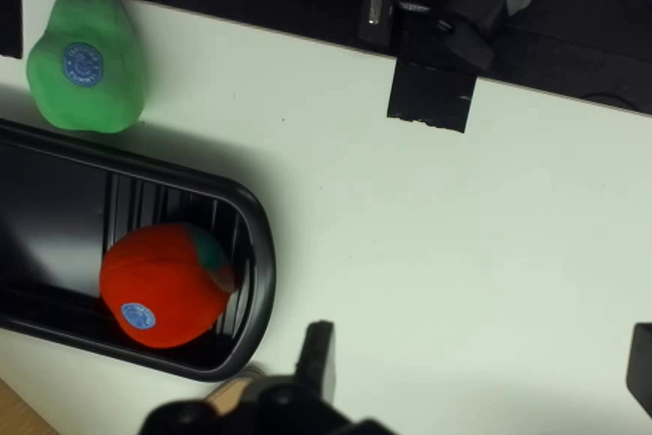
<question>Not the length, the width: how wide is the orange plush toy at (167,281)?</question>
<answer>74 millimeters</answer>
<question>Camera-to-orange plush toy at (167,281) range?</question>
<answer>318 millimeters</answer>
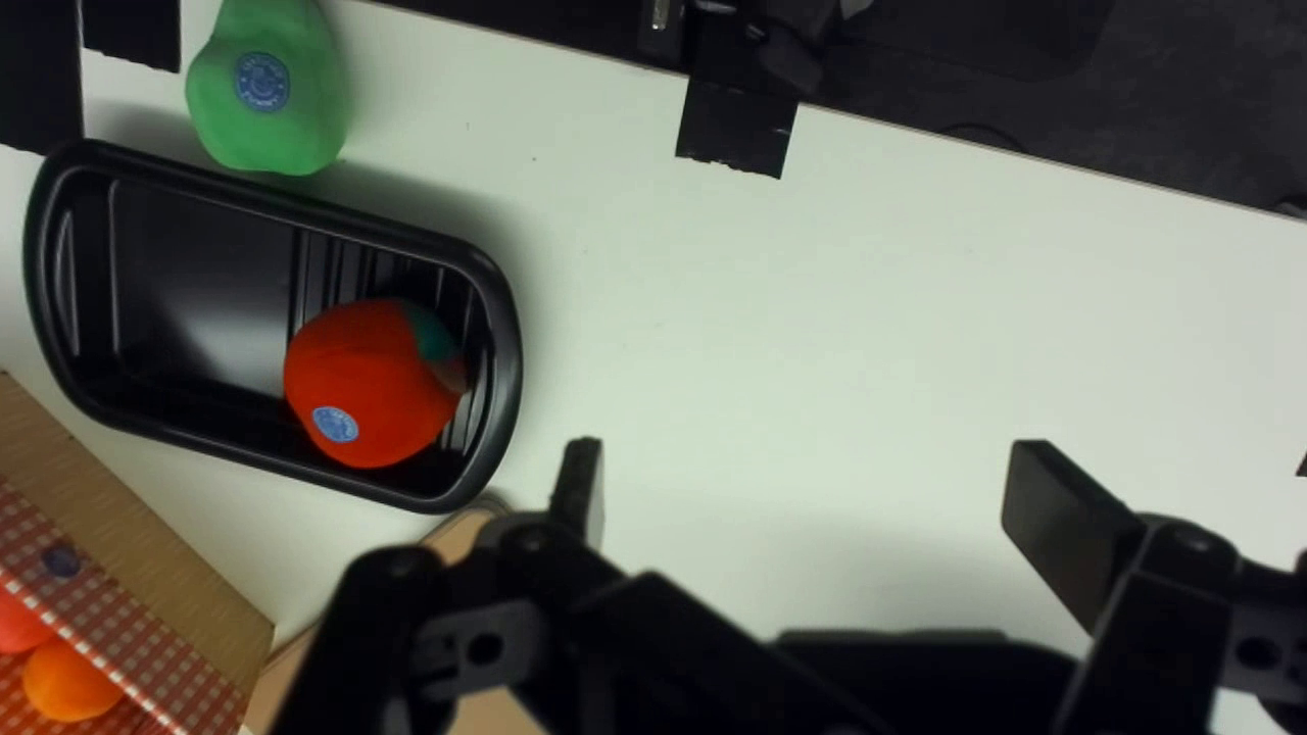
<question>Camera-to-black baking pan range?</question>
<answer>396 millimeters</answer>
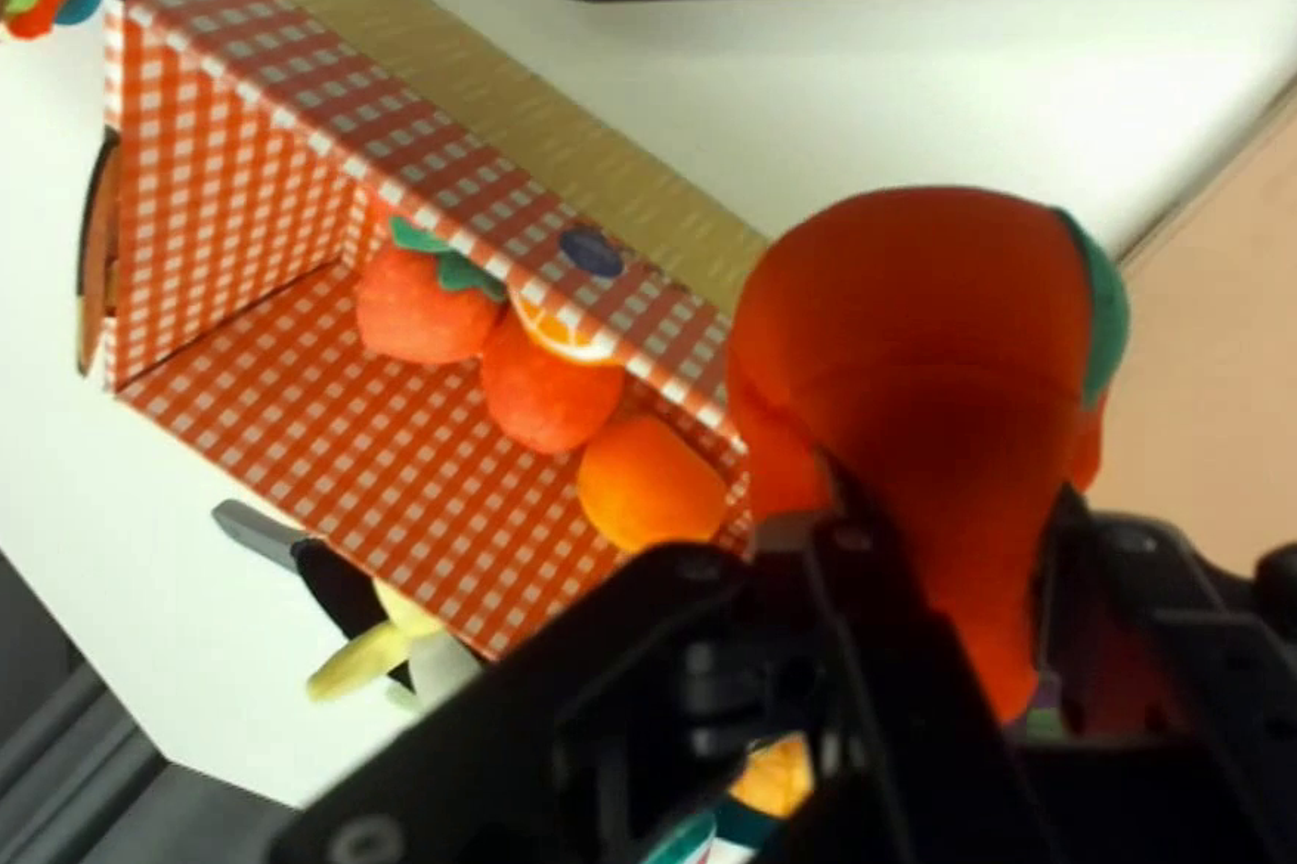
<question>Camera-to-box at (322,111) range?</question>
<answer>273 millimeters</answer>
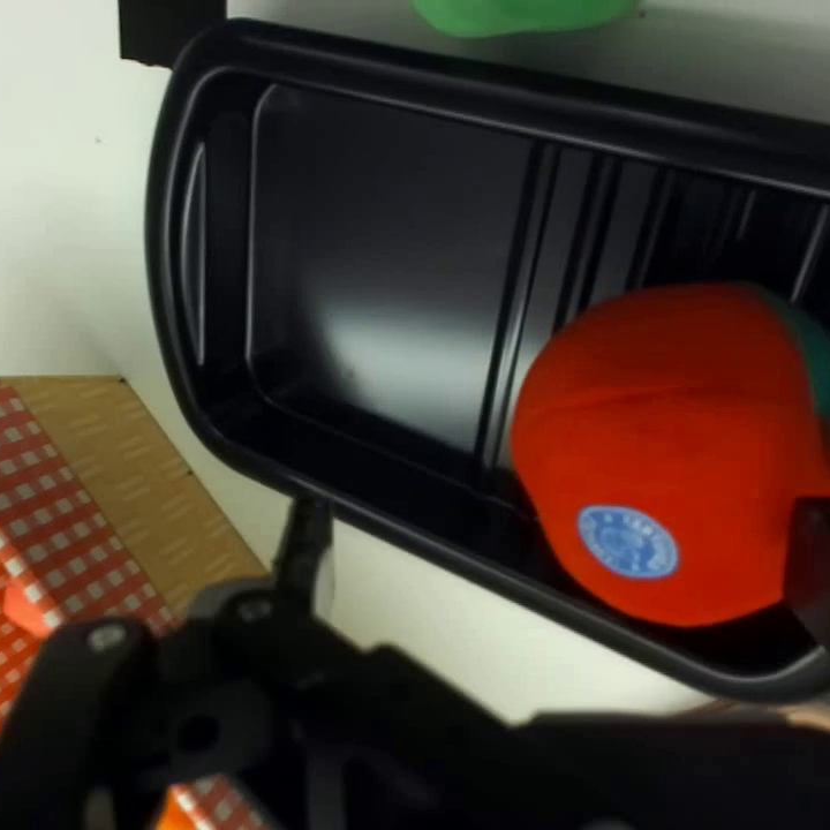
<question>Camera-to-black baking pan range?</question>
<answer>265 millimeters</answer>
